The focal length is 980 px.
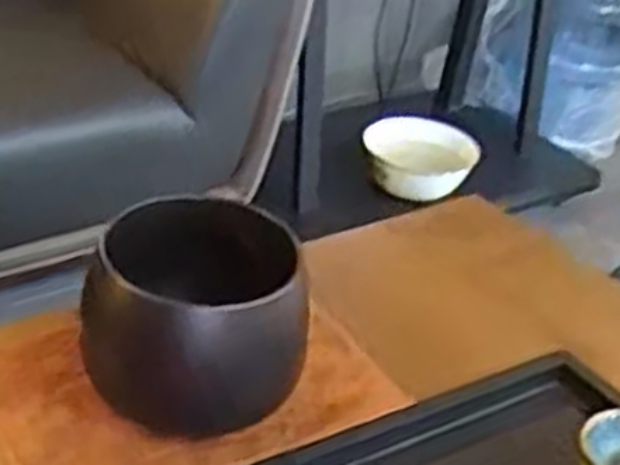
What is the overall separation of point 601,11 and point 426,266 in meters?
1.440

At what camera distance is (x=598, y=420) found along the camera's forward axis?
0.649 metres

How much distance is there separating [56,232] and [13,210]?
0.247 feet

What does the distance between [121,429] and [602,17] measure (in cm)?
175.4

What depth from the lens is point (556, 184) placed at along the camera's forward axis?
206.2cm

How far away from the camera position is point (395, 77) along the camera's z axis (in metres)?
2.299

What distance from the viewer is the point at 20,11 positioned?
162.5 cm

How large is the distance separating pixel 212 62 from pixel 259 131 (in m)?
0.137

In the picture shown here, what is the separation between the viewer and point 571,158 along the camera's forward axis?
2066 mm

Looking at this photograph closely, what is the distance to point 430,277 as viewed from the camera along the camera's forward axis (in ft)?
2.831

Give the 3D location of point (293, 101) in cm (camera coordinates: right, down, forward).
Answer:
(-3.4, -20.2, 156.5)

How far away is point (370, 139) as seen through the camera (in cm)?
176.7

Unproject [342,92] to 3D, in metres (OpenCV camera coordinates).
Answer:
(0.060, -0.321, 2.334)

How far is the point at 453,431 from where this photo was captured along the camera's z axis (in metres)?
0.718

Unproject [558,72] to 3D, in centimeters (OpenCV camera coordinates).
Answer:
(49.2, -32.9, 220.7)

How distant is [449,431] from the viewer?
2.352ft
